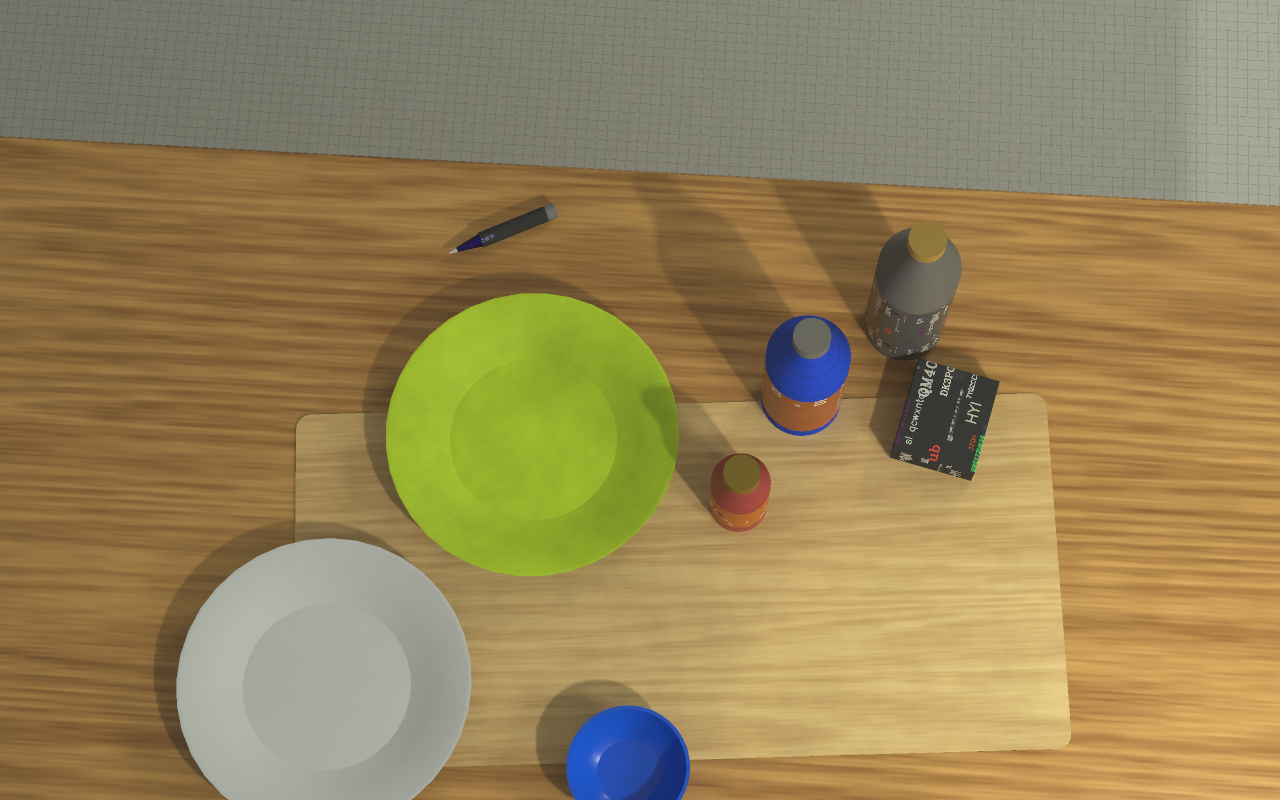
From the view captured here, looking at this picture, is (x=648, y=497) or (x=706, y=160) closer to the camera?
(x=648, y=497)

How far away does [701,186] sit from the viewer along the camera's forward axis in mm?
2210

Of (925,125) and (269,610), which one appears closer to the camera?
(269,610)

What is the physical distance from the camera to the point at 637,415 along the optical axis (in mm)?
2141

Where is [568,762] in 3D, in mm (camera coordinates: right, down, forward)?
(-57, 290, 2038)

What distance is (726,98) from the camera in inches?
124.68

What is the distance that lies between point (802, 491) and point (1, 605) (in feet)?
2.208

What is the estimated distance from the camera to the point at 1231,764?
2067 mm

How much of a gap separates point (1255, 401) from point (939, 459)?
11.01 inches

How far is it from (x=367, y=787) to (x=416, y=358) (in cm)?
36.0

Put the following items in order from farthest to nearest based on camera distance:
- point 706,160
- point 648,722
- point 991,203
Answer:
point 706,160 → point 991,203 → point 648,722

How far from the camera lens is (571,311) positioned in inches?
84.88

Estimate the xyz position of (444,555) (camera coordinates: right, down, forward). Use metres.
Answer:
(-0.163, 0.130, 2.120)

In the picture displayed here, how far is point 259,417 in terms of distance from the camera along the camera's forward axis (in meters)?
2.156

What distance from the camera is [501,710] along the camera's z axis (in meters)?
2.084

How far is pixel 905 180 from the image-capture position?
313.5 cm

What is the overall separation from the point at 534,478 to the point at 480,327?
0.451 feet
